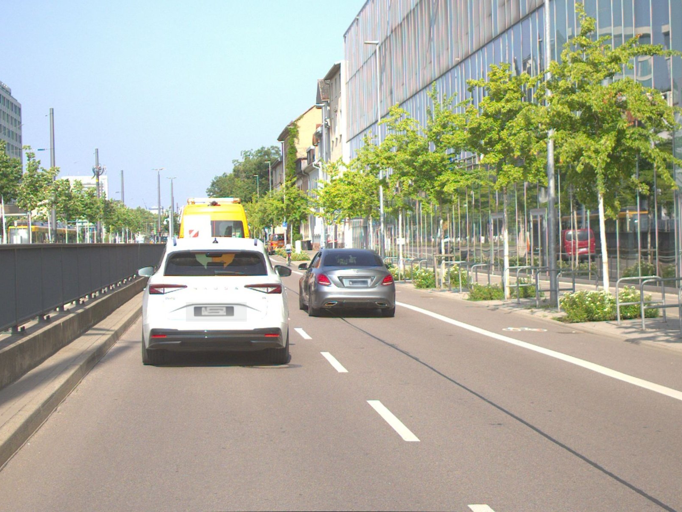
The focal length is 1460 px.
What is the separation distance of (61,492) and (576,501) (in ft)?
11.1

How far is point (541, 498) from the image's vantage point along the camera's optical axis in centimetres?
962

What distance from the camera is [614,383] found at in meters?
17.4

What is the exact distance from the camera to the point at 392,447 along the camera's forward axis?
11.8m

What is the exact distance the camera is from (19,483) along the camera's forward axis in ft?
32.7

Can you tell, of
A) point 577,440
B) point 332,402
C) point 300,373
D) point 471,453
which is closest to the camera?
point 471,453

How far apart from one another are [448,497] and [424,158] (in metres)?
39.2

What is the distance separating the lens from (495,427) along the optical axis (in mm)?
13149

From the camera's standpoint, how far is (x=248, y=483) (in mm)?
10115

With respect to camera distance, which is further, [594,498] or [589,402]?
[589,402]

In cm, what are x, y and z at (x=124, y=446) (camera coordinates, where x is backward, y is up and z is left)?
(-1189, -154, 176)

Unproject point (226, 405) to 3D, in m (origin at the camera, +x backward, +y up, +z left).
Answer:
(-15.05, -1.52, 1.18)

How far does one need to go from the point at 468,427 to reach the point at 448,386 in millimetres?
3910

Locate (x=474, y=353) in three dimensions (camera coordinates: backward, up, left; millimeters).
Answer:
(-22389, -1473, -2039)

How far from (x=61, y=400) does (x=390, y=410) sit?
10.5ft

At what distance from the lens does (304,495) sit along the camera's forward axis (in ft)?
31.6

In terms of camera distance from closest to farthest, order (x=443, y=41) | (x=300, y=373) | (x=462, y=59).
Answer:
(x=300, y=373) < (x=462, y=59) < (x=443, y=41)

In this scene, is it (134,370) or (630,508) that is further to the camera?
(134,370)

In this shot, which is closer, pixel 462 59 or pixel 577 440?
pixel 577 440

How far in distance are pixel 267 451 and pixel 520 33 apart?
44.2 metres

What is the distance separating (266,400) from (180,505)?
6279mm

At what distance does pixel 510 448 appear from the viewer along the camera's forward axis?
1185 centimetres

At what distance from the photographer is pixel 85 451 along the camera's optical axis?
1174 centimetres
